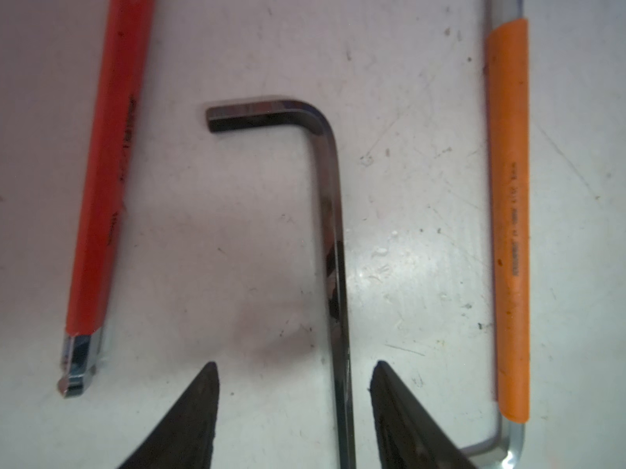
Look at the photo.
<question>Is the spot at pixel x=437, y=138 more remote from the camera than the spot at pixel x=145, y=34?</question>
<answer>yes</answer>
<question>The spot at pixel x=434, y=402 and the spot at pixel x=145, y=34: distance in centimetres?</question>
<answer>18.7</answer>
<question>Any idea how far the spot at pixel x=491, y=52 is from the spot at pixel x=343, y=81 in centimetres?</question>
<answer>5.5</answer>
